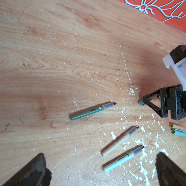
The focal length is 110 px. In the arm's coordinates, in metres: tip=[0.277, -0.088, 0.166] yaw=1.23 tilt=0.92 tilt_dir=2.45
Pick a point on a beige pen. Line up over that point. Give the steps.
Beige pen: at (119, 141)
Where the gripper would land: (67, 149)
Error right in the picture ~ 0.117 m
Error up in the picture ~ 0.013 m
Picture right, in the arm's axes = (cos(yaw), sin(yaw)) = (cos(1.23), sin(1.23)) = (0.334, 0.942)
Picture up, in the arm's axes = (-sin(yaw), cos(yaw)) = (-0.942, 0.334)
Move = error right * picture right + error up * picture up = 0.117 * (0.334, 0.942) + 0.013 * (-0.942, 0.334) = (0.027, 0.115) m
Goal = tip + move = (0.277, -0.088) + (0.027, 0.115) = (0.304, 0.027) m
Length of the move = sqrt(0.027**2 + 0.115**2) = 0.118 m
Already lined up (within 0.02 m)? 0.118 >= 0.02, so no
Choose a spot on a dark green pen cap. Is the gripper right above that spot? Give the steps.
Dark green pen cap: at (140, 103)
Where the gripper would land: (67, 149)
Error right in the picture ~ 0.202 m
Error up in the picture ~ 0.113 m
Picture right, in the arm's axes = (cos(yaw), sin(yaw)) = (cos(1.23), sin(1.23)) = (0.334, 0.942)
Picture up, in the arm's axes = (-sin(yaw), cos(yaw)) = (-0.942, 0.334)
Move = error right * picture right + error up * picture up = 0.202 * (0.334, 0.942) + 0.113 * (-0.942, 0.334) = (-0.039, 0.228) m
Goal = tip + move = (0.277, -0.088) + (-0.039, 0.228) = (0.238, 0.140) m
Length of the move = sqrt((-0.039)**2 + 0.228**2) = 0.231 m
Lined up (within 0.02 m)? 0.231 >= 0.02, so no
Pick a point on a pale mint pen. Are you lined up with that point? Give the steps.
Pale mint pen: at (122, 159)
Where the gripper would land: (67, 149)
Error right in the picture ~ 0.123 m
Error up in the picture ~ -0.022 m
Picture right, in the arm's axes = (cos(yaw), sin(yaw)) = (cos(1.23), sin(1.23)) = (0.334, 0.942)
Picture up, in the arm's axes = (-sin(yaw), cos(yaw)) = (-0.942, 0.334)
Move = error right * picture right + error up * picture up = 0.123 * (0.334, 0.942) + (-0.022) * (-0.942, 0.334) = (0.062, 0.109) m
Goal = tip + move = (0.277, -0.088) + (0.062, 0.109) = (0.339, 0.021) m
Length of the move = sqrt(0.062**2 + 0.109**2) = 0.125 m
Lined up (within 0.02 m)? 0.125 >= 0.02, so no
